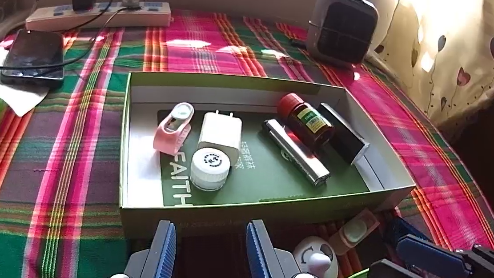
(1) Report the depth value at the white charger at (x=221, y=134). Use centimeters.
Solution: ~21.2 centimeters.
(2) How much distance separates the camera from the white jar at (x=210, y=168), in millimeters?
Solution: ~186 millimeters.
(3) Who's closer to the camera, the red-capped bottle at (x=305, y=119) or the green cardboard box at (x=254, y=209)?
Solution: The green cardboard box.
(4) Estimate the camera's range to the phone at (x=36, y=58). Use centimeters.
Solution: ~26.1 centimeters.
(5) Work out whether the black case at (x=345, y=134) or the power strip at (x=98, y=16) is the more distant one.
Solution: The power strip.
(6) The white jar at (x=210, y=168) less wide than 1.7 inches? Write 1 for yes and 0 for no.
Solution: 1
